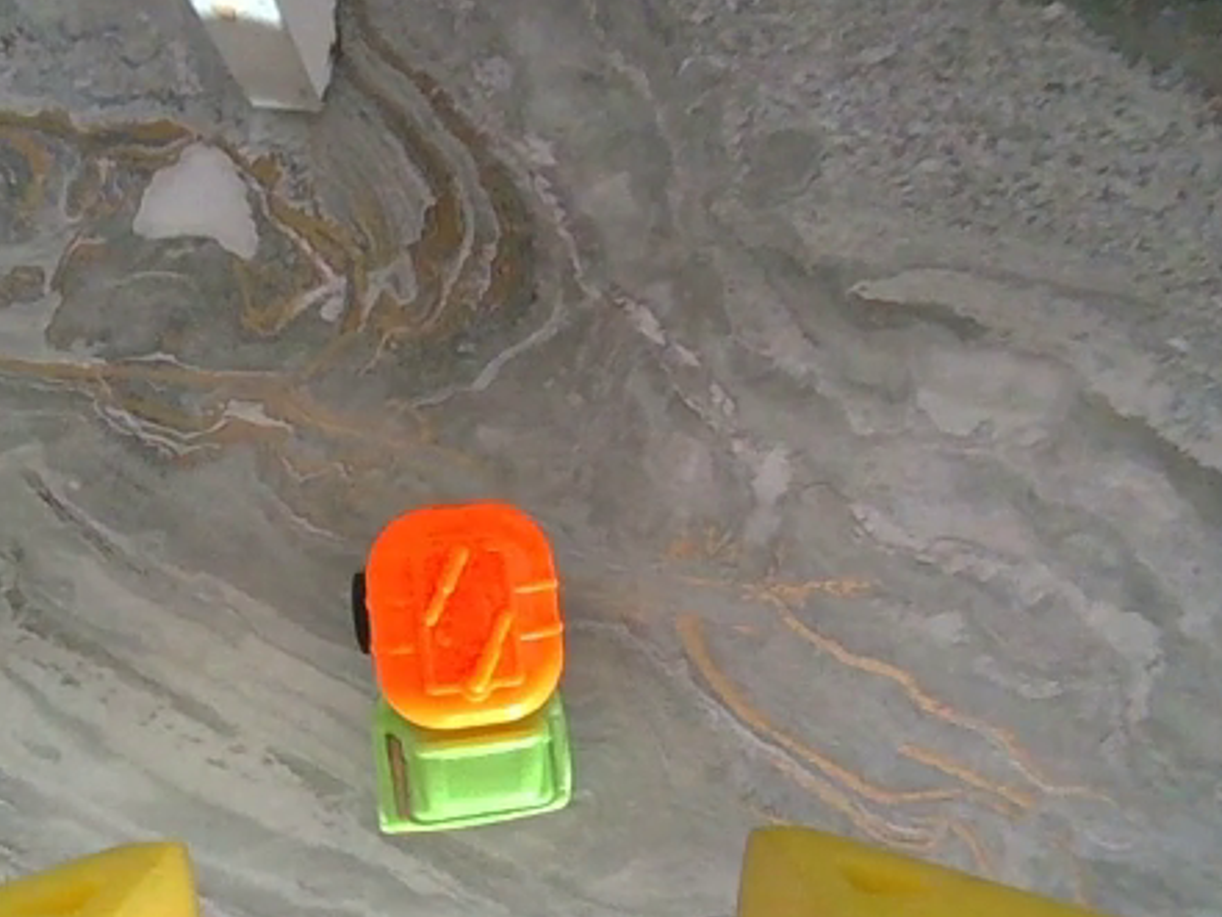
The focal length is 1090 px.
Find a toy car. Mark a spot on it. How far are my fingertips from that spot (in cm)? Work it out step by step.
Where the fingertips would meet: pixel (470, 887), depth ≈ 9.3 cm
Toy car: pixel (458, 588), depth ≈ 13.9 cm
Ahead = object depth - fingertip depth = 13.9 - 9.3 = 4.6 cm
Right of the fingertips ≈ -0.1 cm
Down from the fingertips ≈ -2.1 cm
Total distance = √(ahead² + right² + down²) = √(4.6² + (-0.1)² + (-2.1)²) = 5.1 cm
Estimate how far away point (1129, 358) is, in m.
0.172
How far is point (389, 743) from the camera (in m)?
0.156
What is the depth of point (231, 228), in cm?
18.2
